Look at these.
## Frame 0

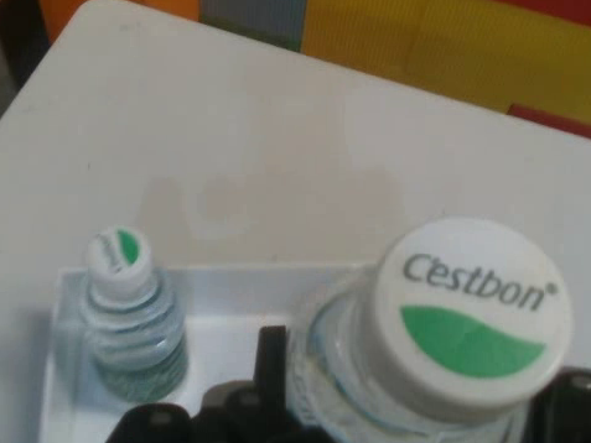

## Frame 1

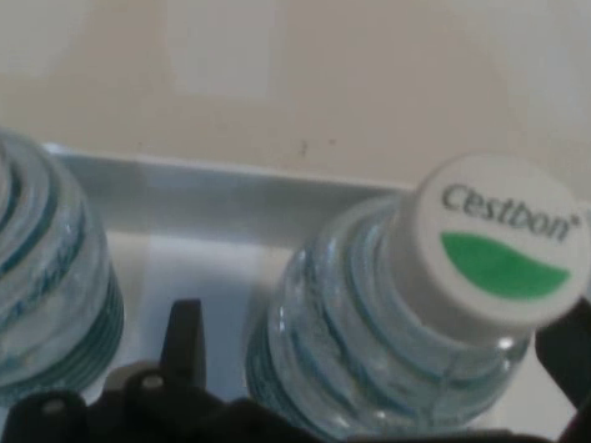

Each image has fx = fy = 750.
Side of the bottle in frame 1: right.
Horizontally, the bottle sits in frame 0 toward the left.
